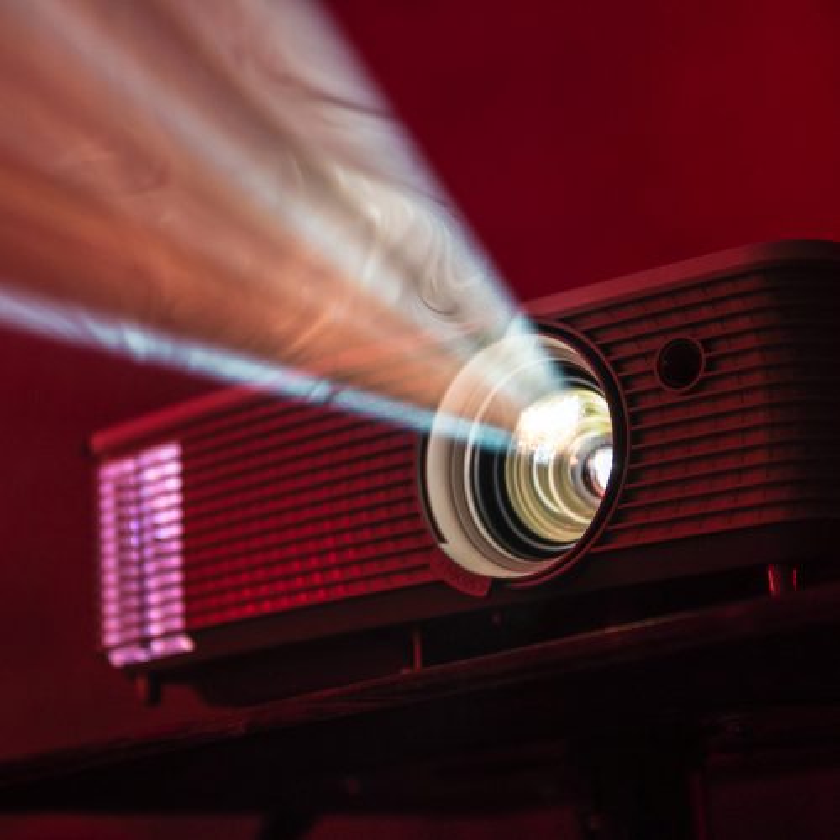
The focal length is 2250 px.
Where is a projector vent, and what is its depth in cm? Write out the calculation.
Location: (254, 523)
Endpoints: (103, 567), (412, 476)
Size in the image = √((412 − 103)² + (567 − 476)²) = 322 px
Real size ≈ 10.0 cm
Distance = focal length × real size ÷ size in the image = 2250 × 10.0 ÷ 322 = 69.9 cm
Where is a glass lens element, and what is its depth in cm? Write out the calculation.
Location: (560, 464)
Endpoints: (545, 541), (577, 383)
Size in the image = √((577 − 545)² + (541 − 383)²) = 161 px
Real size ≈ 4.8 cm
Distance = focal length × real size ÷ size in the image = 2250 × 4.8 ÷ 161 = 67.1 cm
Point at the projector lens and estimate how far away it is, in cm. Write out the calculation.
Location: (519, 462)
Endpoints: (491, 575), (551, 338)
Size in the image = √((551 − 491)² + (575 − 338)²) = 244 px
Real size ≈ 7.3 cm
Distance = focal length × real size ÷ size in the image = 2250 × 7.3 ÷ 244 = 67.3 cm
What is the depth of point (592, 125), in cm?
88.0
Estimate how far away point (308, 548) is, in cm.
68.3
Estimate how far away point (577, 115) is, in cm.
88.6
